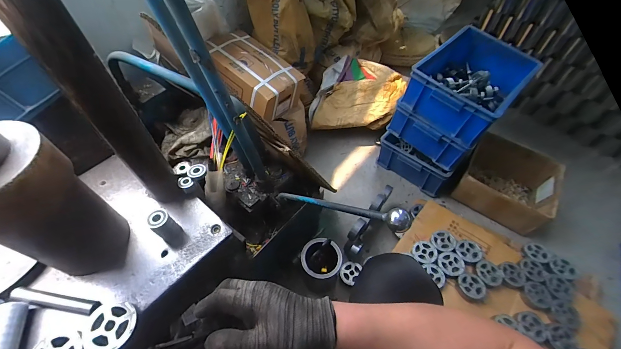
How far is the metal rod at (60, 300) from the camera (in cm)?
47.5
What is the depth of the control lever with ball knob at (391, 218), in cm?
49.1
